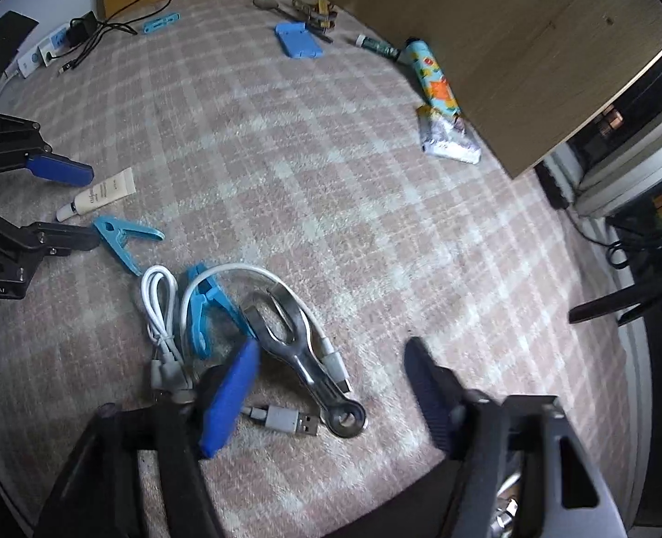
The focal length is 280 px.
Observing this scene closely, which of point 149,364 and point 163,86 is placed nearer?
point 149,364

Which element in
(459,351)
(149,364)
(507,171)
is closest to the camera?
(149,364)

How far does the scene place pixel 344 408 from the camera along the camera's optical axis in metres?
0.11

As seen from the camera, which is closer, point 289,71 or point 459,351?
point 459,351

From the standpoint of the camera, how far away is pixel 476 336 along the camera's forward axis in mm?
171

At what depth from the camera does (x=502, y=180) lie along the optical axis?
0.723 ft

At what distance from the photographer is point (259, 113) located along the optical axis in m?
0.19

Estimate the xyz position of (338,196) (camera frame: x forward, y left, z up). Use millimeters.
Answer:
(181, -5, 47)

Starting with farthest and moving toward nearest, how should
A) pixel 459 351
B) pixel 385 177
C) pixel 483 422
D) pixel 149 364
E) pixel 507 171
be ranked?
pixel 507 171
pixel 385 177
pixel 459 351
pixel 149 364
pixel 483 422

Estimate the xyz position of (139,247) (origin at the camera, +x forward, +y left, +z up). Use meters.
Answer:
(0.147, 0.119, 0.013)

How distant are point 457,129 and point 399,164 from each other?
8.2 cm

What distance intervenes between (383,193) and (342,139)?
5.3 centimetres

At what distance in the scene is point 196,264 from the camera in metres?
0.15

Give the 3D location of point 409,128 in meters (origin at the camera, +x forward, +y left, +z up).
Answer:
(0.214, -0.067, 0.120)

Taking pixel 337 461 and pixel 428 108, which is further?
pixel 428 108

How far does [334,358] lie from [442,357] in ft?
0.23

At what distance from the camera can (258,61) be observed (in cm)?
21.0

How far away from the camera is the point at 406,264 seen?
0.18 metres

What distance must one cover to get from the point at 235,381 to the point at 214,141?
0.16 m

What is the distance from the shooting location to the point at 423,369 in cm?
9.4

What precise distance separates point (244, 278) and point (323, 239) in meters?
0.05

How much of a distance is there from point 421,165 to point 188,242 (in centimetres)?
17.6

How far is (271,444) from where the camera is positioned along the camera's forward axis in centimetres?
13.1
